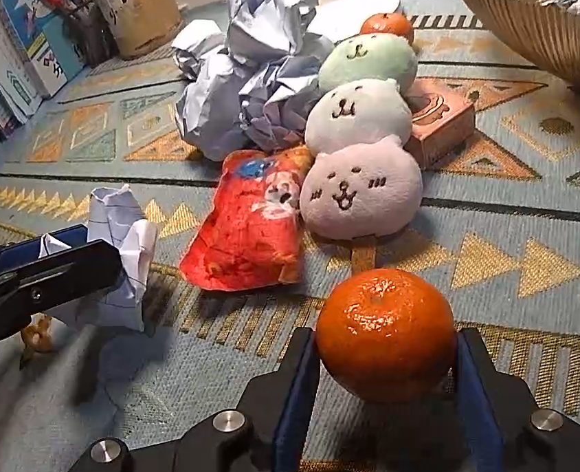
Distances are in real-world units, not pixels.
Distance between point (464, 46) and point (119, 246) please That's roughly 25.7 centimeters.
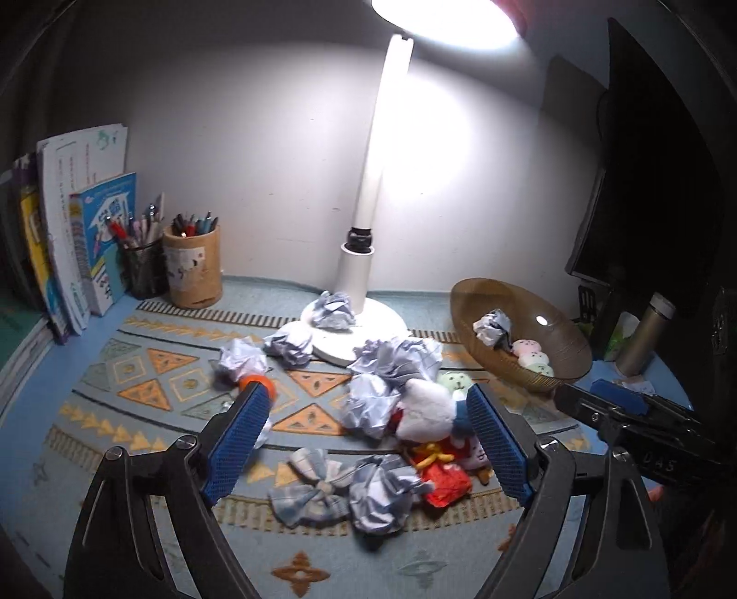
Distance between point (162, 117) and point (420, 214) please That's roughly 47.6 centimeters.
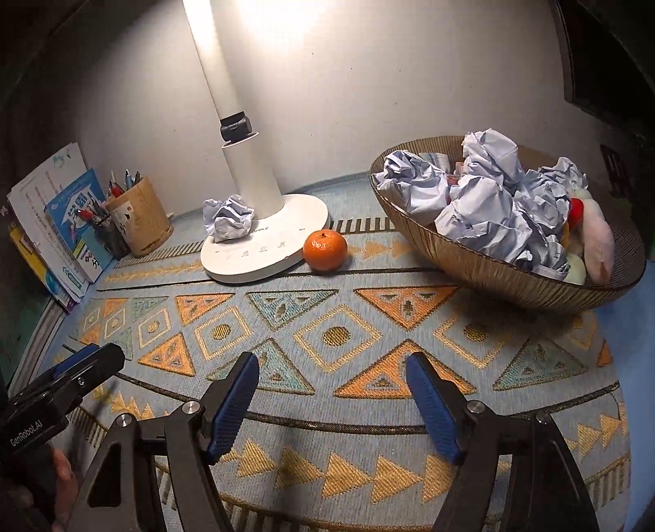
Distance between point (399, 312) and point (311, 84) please That's roughly 27.9 centimeters.
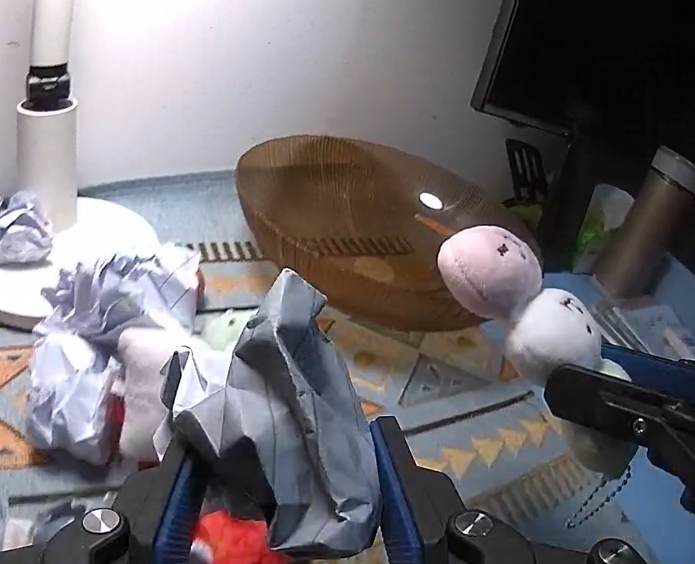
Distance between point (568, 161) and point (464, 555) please That's roughly 50.8 centimeters.
